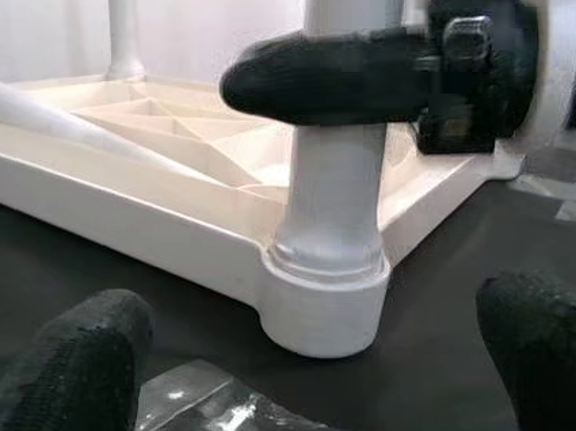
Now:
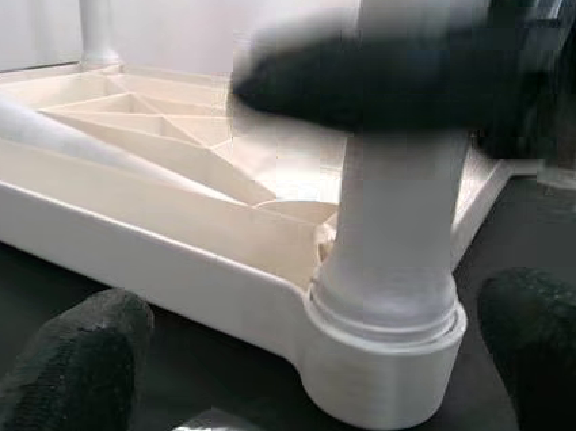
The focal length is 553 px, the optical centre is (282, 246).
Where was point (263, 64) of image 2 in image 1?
[235, 71]
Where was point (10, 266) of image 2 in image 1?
[36, 245]
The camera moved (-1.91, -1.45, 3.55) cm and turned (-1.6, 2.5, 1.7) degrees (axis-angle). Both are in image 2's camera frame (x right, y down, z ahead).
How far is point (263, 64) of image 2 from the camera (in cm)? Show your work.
Same point in image 1: (235, 71)
Lens distortion: small
With the camera's turn undone = (235, 71) rotated by (1.6, -2.5, -1.7) degrees = (205, 55)
Disparity in x = 205 - 263 = -58 px
Pixels from centre = 205 - 282 = -77 px
Depth = (focal length × move right - pixels from centre × move ahead) / disparity = (553 × (-1.91) - (-77) × 3.55) / (-58) = (-1056.23 - (-273.35)) / (-58) = -782.88 / (-58) = 13.5 cm
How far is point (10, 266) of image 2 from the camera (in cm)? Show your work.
Same point in image 1: (36, 245)
Lens distortion: small
With the camera's turn undone = (36, 245) rotated by (1.6, -2.5, -1.7) degrees = (6, 237)
Disparity in y = 237 - 266 = -29 px
Pixels from centre = 237 - 246 = -9 px
Depth = (focal length × move down - pixels from centre × move ahead) / disparity = (553 × (-1.45) - (-9) × 3.55) / (-29) = (-801.85 - (-31.95)) / (-29) = -769.9 / (-29) = 26.5 cm
